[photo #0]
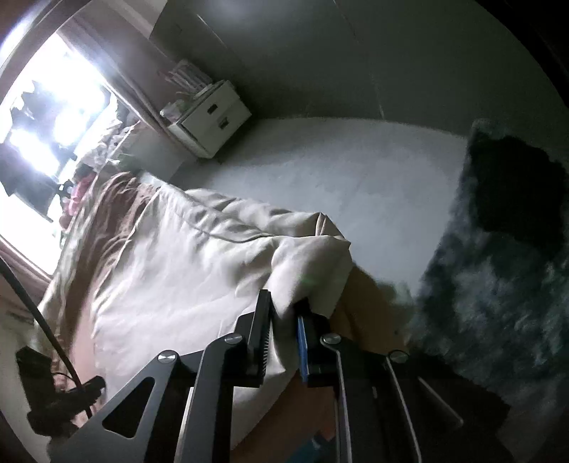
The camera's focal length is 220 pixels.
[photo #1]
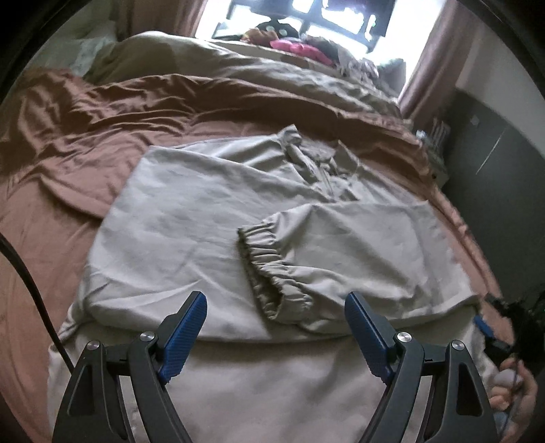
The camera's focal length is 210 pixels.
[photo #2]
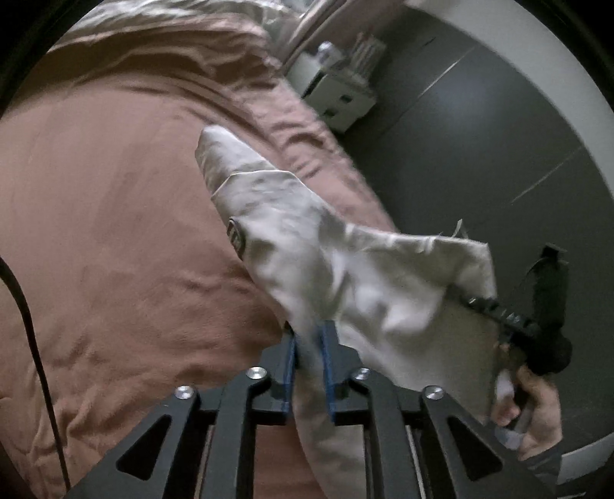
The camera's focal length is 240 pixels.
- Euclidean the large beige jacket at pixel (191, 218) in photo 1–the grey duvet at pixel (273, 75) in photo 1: 68.2 cm.
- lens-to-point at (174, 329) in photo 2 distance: 14.0 cm.
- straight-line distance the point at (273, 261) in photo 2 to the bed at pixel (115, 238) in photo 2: 13.9 cm.
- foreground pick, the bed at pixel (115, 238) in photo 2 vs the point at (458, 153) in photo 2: The bed at pixel (115, 238) in photo 2.
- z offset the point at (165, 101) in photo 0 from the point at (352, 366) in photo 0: 113.7 cm.
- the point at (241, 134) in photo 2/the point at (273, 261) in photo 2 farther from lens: The point at (241, 134) in photo 2.
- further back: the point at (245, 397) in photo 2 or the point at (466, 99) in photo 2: The point at (466, 99) in photo 2.
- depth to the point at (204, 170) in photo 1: 28.2 cm.
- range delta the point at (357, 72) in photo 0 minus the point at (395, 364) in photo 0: 70.0 cm.
